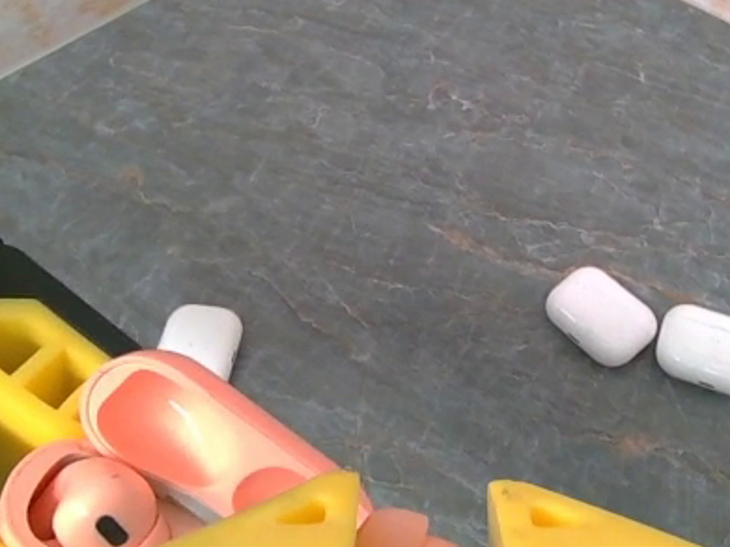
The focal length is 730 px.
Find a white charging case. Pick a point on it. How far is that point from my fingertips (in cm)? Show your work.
Where the fingertips would meet: at (436, 512), depth ≈ 9.3 cm
White charging case: at (717, 351), depth ≈ 39.3 cm
Ahead = object depth - fingertip depth = 39.3 - 9.3 = 30.0 cm
Right of the fingertips ≈ 15.4 cm
Down from the fingertips ≈ 2.6 cm
Straight-line distance = sqrt(ahead^2 + right^2 + down^2) = sqrt(30.0^2 + 15.4^2 + 2.6^2) = 33.8 cm
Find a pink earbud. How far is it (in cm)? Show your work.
Position in the image: (99, 510)
Opposite edges: (38, 536), (150, 489)
Size in pixels = sqrt((150 - 38)^2 + (536 - 489)^2) = 121 px
Actual size ≈ 1.9 cm
Distance = focal length * actual size / size in pixels = 730 * 1.9 / 121 = 11.5 cm
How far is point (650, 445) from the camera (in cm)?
38.5
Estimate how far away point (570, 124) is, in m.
0.530
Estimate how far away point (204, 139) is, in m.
0.537
